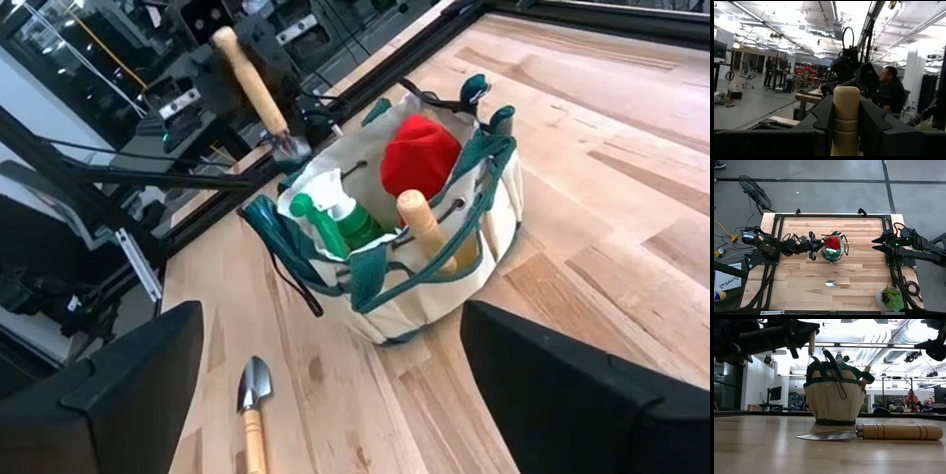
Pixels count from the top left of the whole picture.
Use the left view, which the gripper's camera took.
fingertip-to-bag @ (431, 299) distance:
0.25 meters
